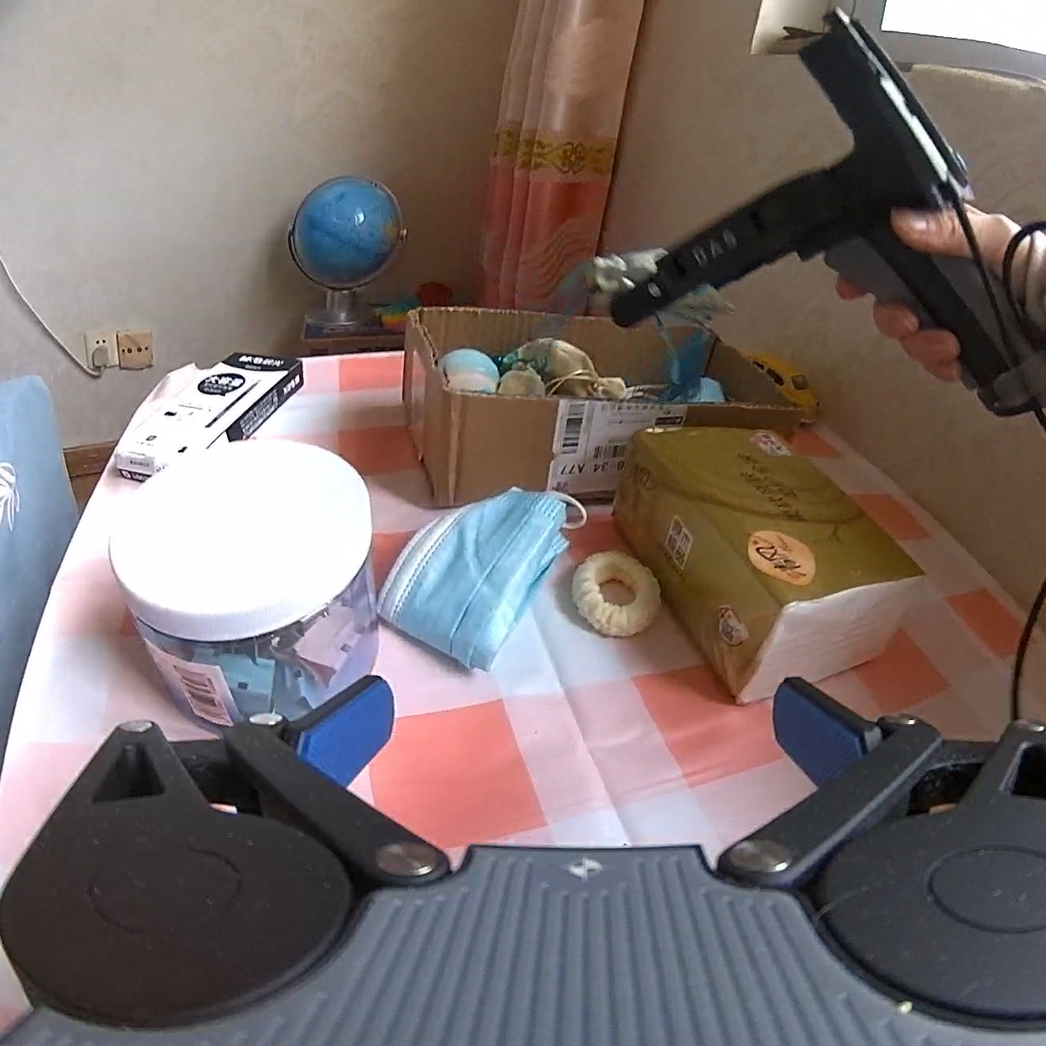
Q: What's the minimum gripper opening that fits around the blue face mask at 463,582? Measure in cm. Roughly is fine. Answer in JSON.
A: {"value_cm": 6}
